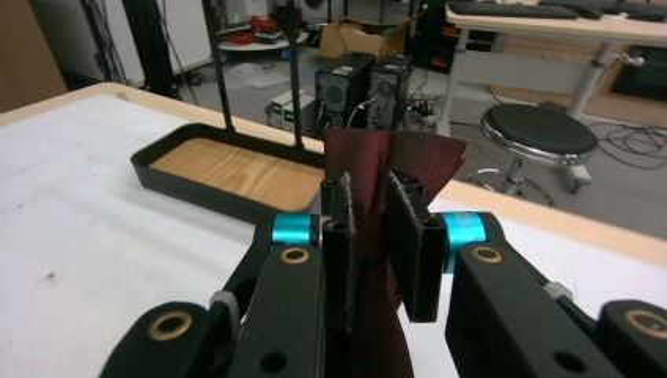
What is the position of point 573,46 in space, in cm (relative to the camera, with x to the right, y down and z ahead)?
(126.0, -74.4, 177.8)

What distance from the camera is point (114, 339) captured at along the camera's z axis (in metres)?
0.225

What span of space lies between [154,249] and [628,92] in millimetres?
2596

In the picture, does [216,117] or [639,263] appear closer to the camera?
[639,263]

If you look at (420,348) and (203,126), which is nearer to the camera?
(420,348)

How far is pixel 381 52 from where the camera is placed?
2.363m

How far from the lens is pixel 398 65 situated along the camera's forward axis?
170.7 cm

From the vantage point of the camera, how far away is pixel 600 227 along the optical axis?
13.88 inches

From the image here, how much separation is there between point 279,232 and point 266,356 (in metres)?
0.039

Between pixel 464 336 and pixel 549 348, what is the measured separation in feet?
0.074

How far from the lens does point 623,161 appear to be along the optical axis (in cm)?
169.6

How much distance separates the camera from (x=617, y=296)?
0.264 m

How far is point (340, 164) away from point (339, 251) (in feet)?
0.211

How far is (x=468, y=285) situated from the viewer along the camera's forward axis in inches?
2.52

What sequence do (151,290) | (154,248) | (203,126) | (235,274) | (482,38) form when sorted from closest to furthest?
1. (235,274)
2. (151,290)
3. (154,248)
4. (203,126)
5. (482,38)

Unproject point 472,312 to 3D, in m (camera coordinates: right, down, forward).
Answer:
(0.026, 0.023, 0.062)

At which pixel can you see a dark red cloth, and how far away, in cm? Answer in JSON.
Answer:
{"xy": [370, 166], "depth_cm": 13.4}

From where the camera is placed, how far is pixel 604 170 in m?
1.618
